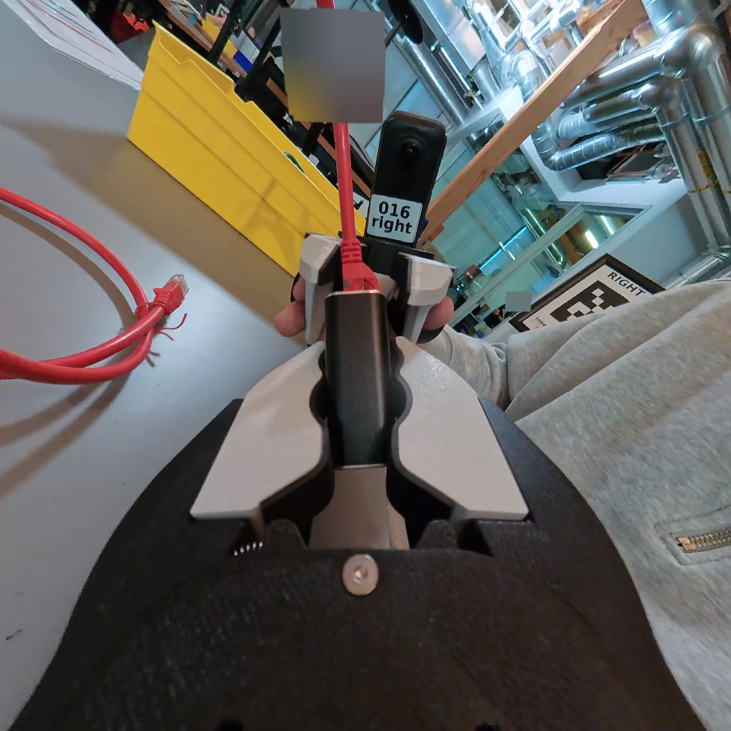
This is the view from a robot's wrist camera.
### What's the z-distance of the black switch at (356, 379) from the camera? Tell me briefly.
Depth: 9.9 centimeters.

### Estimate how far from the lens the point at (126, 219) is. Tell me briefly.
Close to 23.1 centimeters.

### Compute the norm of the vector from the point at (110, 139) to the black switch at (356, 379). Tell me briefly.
It's about 38.2 centimeters.

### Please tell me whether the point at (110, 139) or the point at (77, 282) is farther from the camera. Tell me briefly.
The point at (110, 139), by depth.

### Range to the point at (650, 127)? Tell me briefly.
It's about 240.3 centimeters away.

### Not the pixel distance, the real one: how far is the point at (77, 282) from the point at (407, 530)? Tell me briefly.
Roughly 25.9 centimeters.

